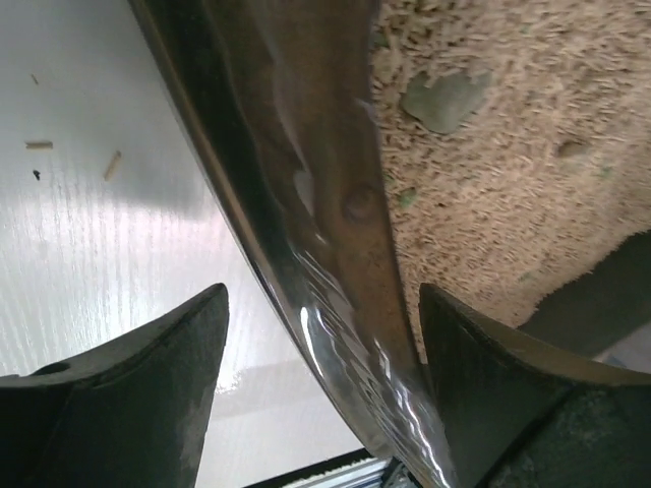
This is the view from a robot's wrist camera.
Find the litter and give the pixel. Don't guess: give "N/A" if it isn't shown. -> 509,183
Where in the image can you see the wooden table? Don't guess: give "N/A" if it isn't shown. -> N/A
